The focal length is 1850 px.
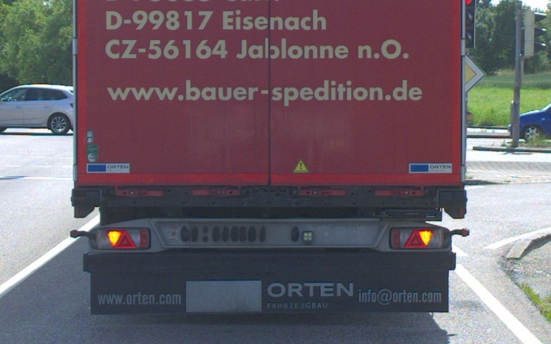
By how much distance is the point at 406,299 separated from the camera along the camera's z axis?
12.1 metres

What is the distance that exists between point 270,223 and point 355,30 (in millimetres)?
2643

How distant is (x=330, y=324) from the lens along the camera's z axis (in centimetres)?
1235

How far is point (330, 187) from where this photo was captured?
11.9 metres

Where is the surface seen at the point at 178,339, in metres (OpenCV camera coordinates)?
(-0.61, 1.04, 11.65)

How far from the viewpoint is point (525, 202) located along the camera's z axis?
2607 cm

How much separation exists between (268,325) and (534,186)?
1815 centimetres

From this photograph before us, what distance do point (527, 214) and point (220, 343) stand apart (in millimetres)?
12894

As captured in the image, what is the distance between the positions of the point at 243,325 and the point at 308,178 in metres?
1.12

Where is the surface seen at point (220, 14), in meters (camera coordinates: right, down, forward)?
(-0.36, -1.00, 11.82)

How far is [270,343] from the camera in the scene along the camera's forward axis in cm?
1151

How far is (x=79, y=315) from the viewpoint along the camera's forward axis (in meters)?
12.8

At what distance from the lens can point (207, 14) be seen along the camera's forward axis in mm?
11812

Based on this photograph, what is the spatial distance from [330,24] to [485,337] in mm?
2245

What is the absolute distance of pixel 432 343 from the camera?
11.6 meters

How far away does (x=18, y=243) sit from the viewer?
1864cm

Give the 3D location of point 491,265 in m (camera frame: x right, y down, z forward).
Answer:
(1.95, 0.84, 16.72)

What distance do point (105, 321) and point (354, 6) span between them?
103 inches
